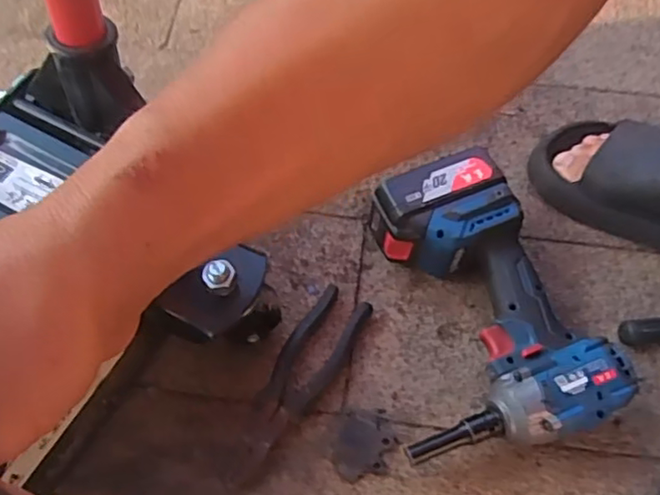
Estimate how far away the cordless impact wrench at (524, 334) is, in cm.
52.3
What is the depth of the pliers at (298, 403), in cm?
52.0
